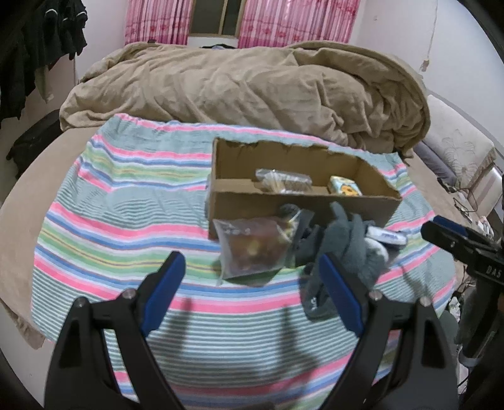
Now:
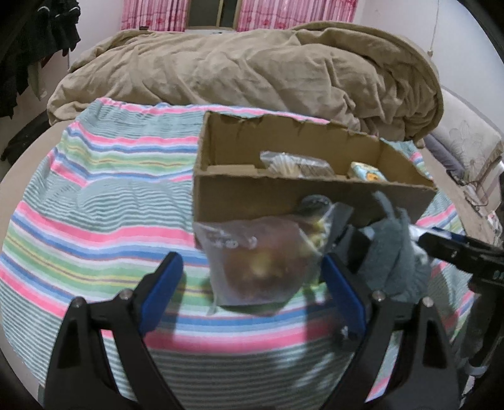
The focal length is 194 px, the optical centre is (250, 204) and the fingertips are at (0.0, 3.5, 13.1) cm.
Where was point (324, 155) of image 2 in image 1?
[308, 170]
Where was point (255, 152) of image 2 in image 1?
[252, 170]
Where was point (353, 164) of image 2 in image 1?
[332, 178]
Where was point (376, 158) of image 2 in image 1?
[354, 172]
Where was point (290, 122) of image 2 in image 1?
[279, 146]
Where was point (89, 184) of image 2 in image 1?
[114, 190]
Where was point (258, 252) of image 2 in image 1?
[251, 239]
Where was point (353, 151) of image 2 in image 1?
[333, 167]
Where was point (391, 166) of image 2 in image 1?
[366, 179]
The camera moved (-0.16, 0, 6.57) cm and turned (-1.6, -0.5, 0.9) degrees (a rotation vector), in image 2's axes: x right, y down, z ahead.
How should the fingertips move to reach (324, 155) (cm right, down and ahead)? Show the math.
Same point in image 1: (308, 170)
Lens distortion: too large to triangulate
Depth by eye ≈ 23.0 cm
Right of the camera ≈ 9.5 cm
Down from the camera ≈ -6.3 cm
Offset = (right, down, depth) − fingertips = (9.5, -6.3, 23.0) − (0.0, 3.5, 13.1) = (9.5, -9.8, 9.9) cm
Between the fingers? no
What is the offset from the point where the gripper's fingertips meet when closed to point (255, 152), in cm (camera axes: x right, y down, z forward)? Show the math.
Same point in image 1: (252, 170)
Lens distortion: too large to triangulate
Depth by eye ≈ 21.7 cm
Right of the camera = (x − centre x) × depth ÷ focal length = (255 − 250) × 21.7 ÷ 194 = 0.6 cm
Down from the camera = (y − centre y) × depth ÷ focal length = (152 − 204) × 21.7 ÷ 194 = -5.8 cm
Offset = (right, down, depth) − fingertips = (0.6, -5.8, 21.7) − (0.0, 3.5, 13.1) = (0.6, -9.3, 8.6) cm
Between the fingers? no
